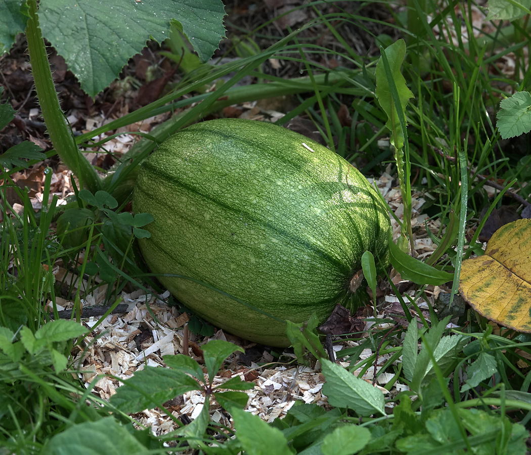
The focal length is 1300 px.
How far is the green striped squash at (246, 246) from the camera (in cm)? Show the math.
Endpoints: (139, 239), (391, 238)
True size ≈ 23.3 cm
Size in pixels = √((391 - 139)² + (239 - 238)²) = 252 px
Depth = focal length · true size / size in pixels = 1300 · 23.3 / 252 = 120.2 cm
